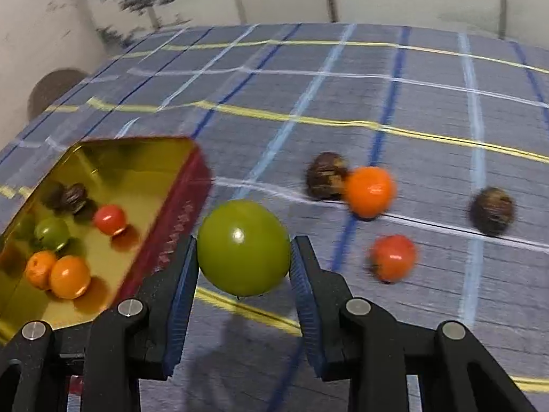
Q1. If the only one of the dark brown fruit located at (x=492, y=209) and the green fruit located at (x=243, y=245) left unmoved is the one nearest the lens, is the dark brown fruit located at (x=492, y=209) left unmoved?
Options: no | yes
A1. no

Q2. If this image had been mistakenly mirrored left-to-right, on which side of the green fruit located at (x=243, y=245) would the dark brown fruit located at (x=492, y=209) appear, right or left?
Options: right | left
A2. left

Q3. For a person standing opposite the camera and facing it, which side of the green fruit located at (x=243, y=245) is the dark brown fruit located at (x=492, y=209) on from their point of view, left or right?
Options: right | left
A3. left

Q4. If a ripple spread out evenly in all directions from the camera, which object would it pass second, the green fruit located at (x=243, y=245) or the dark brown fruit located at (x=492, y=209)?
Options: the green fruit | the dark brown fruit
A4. the dark brown fruit

